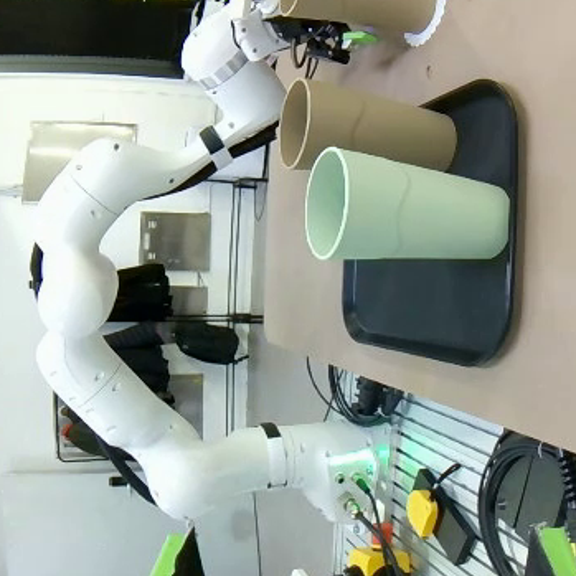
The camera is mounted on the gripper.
Turning the camera which way, right or left, would succeed in moving the black tray at (443, 309) toward the centre of the frame?
right
Is it true that the part of the black tray at (443, 309) is anywhere but the right half of the image?
no
